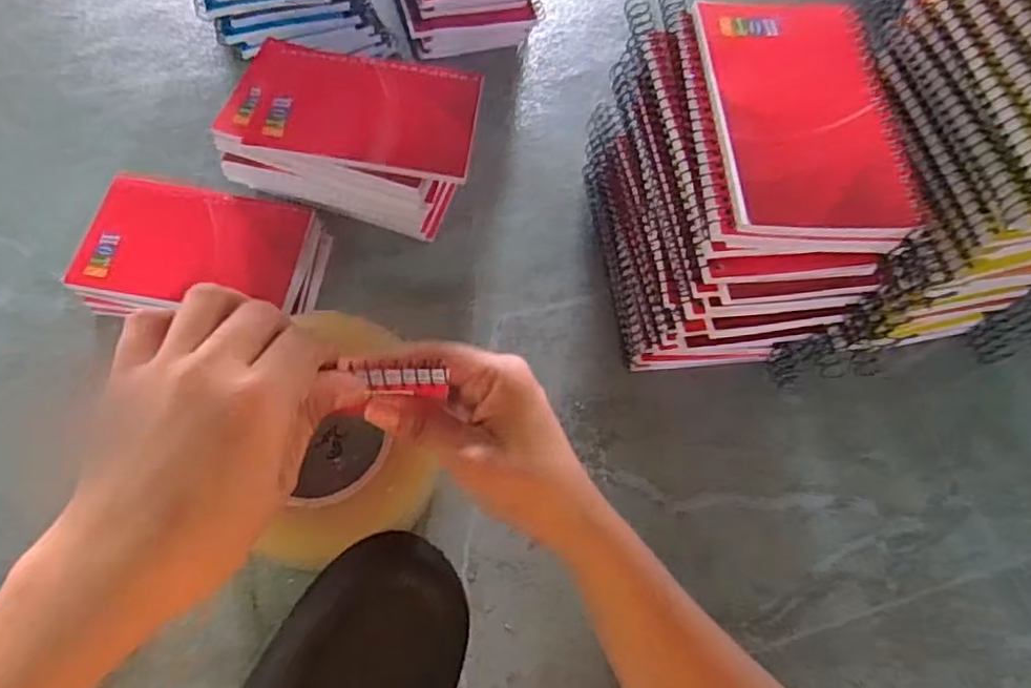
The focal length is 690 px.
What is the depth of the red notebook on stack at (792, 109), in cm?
31.7
